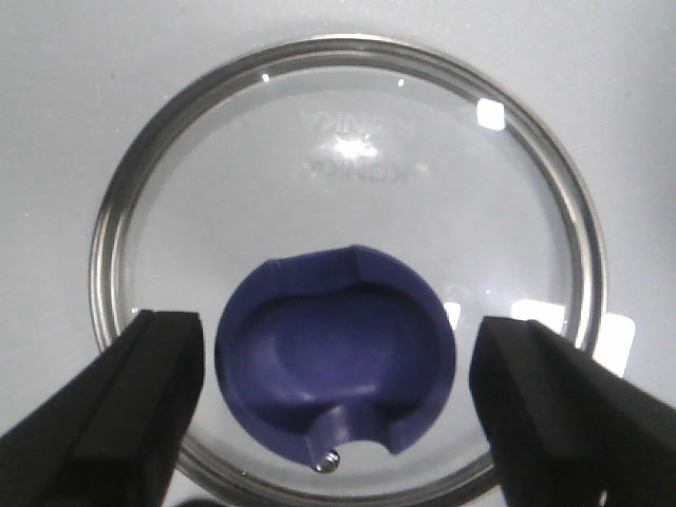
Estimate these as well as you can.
1. Tell me the distance between the camera and the blue knob. Measure in cm. Round it. Say it as you would aloud.
Fourteen centimetres
2. How wide is the blue knob from the gripper's point of view in cm? Round it. Say it as you would aloud.
Six centimetres
3. How far apart, point to point, are the lid at (349, 275) and the blue knob at (336, 354) in cm? Round it. Say it as you would aloud.
Two centimetres
